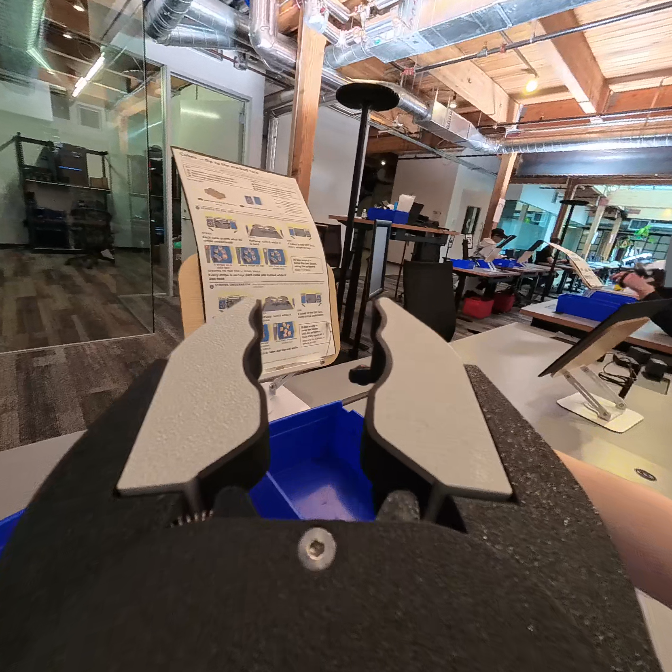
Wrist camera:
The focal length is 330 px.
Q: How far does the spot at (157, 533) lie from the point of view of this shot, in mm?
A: 54 mm
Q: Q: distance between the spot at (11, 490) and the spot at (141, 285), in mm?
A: 3866 mm
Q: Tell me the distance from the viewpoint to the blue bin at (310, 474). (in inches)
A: 22.7 in
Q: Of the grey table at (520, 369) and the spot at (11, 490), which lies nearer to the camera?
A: the spot at (11, 490)
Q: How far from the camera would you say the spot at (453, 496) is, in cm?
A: 6.4 cm
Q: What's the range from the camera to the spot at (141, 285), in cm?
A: 373.4 cm
